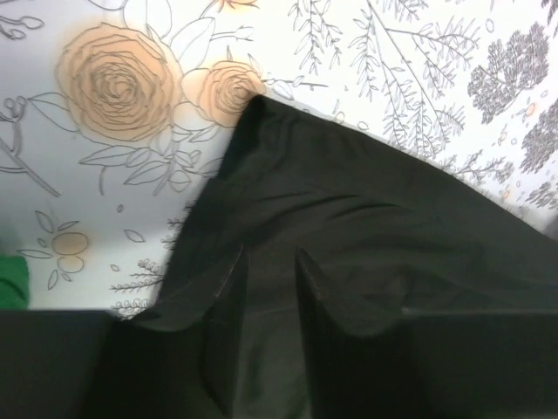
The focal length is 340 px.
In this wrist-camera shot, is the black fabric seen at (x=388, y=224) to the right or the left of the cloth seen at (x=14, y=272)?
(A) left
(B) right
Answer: B
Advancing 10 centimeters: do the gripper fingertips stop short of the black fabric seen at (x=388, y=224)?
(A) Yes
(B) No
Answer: B
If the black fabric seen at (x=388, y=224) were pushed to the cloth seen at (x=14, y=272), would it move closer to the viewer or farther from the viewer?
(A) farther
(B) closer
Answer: B
